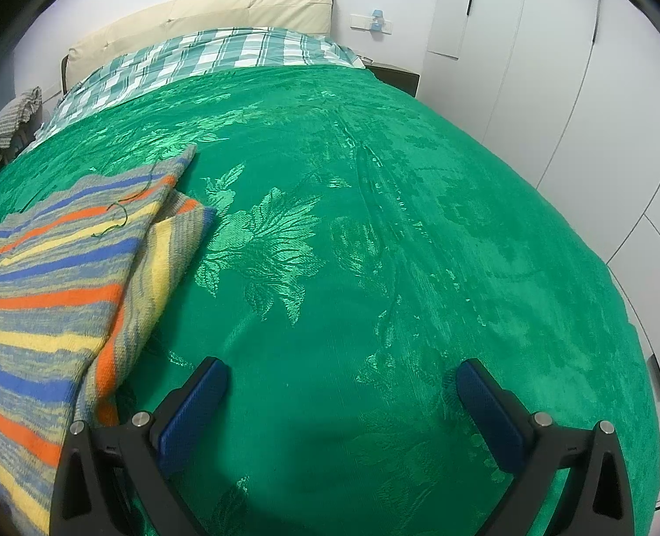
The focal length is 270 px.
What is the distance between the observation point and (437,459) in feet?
0.23

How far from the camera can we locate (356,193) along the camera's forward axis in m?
0.16

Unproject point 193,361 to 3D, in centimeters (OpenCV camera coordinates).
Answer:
(-5.2, 3.5, 9.0)

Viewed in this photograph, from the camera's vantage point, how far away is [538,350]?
96 millimetres

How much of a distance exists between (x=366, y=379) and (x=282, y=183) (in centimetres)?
12.5

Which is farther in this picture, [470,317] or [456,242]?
[456,242]

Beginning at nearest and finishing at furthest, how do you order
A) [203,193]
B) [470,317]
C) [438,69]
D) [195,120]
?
[470,317] < [203,193] < [195,120] < [438,69]

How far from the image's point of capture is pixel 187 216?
0.412ft

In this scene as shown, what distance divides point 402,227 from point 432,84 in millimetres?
1649

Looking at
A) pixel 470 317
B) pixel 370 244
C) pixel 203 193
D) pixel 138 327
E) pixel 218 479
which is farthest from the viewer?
pixel 203 193

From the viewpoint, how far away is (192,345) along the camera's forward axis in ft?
0.31

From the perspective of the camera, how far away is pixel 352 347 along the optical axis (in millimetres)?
97

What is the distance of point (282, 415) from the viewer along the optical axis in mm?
79

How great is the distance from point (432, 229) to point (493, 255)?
3.9cm

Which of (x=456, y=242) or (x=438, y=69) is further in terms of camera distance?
(x=438, y=69)

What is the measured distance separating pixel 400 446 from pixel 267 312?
7.1 cm

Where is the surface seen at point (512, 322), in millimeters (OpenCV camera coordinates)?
(86, 25, 106)

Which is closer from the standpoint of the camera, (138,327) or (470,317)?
(138,327)

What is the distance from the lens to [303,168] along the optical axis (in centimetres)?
17.6

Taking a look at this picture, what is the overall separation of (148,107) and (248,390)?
55.6 centimetres

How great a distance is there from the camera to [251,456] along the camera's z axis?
6.9 centimetres

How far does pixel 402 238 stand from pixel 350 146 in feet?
0.35

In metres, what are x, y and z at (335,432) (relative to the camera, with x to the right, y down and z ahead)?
(0.001, 0.053, 0.077)
